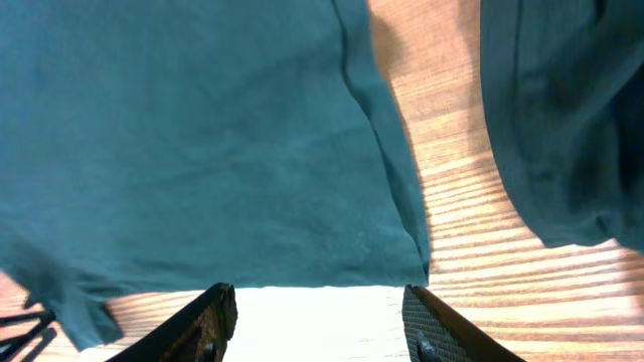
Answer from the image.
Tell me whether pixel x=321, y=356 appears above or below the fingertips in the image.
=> below
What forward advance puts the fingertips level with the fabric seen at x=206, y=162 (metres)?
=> 0.152
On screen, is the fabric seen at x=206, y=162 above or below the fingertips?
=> above
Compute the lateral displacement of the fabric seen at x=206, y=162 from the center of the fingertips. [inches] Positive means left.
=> +3.3
